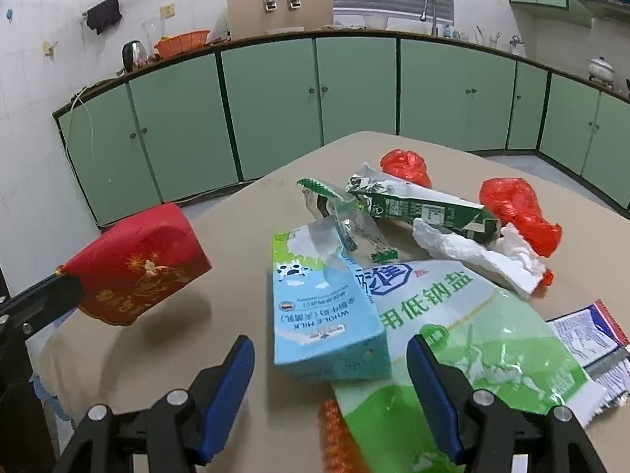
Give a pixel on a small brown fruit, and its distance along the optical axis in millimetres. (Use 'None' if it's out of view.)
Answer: None
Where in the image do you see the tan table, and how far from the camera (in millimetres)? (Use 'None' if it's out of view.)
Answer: [254, 471], 119 mm
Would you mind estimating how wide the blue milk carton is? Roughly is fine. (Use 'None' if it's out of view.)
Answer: About 51 mm.
